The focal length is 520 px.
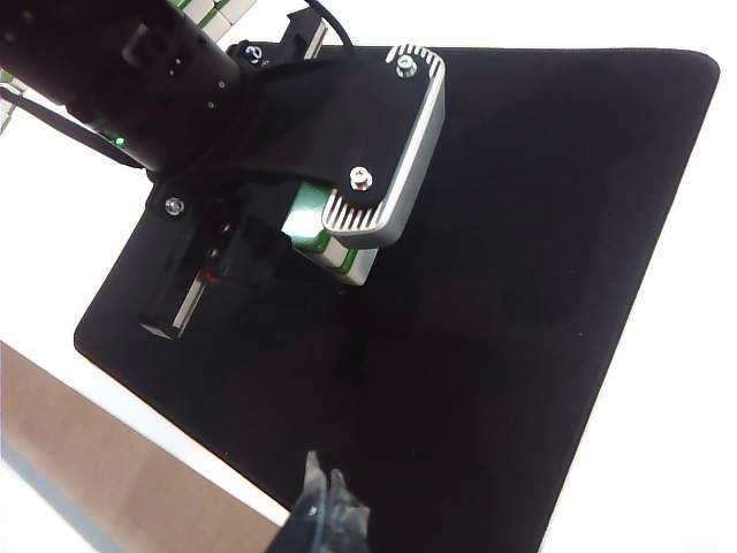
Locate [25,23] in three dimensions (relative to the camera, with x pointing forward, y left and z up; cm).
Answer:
(15.2, 10.2, 7.3)

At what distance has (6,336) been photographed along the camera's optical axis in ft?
1.50

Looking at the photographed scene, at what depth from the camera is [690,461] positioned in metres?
0.20

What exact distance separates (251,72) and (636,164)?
0.18 metres

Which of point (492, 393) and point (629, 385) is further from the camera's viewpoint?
point (492, 393)

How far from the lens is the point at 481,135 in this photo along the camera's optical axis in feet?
0.97

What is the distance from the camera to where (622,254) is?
23.4 centimetres

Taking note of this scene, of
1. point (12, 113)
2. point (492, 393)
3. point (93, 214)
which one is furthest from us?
point (12, 113)

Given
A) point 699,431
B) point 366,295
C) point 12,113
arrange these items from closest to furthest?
point 699,431, point 366,295, point 12,113

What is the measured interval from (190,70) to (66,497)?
30.6cm

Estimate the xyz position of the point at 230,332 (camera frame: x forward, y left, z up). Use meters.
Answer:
(0.328, 0.090, -0.036)

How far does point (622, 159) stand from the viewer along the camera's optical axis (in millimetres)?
250

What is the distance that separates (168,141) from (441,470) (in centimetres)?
17.8

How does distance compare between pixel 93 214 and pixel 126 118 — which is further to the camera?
pixel 93 214

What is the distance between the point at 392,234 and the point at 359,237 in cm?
1.1

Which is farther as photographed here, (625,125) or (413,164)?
(625,125)

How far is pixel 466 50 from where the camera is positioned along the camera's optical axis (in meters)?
0.33

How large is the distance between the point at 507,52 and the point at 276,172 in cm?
19.3

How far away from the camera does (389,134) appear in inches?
6.65

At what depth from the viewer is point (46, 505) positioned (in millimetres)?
354

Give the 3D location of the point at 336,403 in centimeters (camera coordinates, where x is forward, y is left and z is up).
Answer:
(27.3, 2.0, -6.7)

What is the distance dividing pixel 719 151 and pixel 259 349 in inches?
10.04

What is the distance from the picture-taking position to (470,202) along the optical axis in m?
0.28
